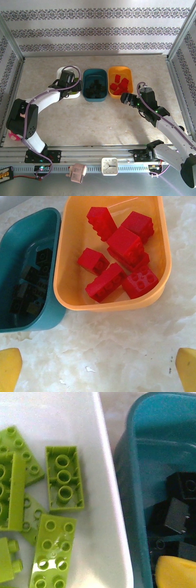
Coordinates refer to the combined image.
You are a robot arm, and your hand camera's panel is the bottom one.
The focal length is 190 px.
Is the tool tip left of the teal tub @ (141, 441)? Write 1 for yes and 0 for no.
1
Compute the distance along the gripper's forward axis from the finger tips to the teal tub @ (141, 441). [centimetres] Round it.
17 centimetres forward.
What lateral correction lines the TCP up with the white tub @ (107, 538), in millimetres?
Probably 24 millimetres right.
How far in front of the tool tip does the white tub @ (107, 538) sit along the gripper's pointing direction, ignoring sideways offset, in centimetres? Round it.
Approx. 5 centimetres.
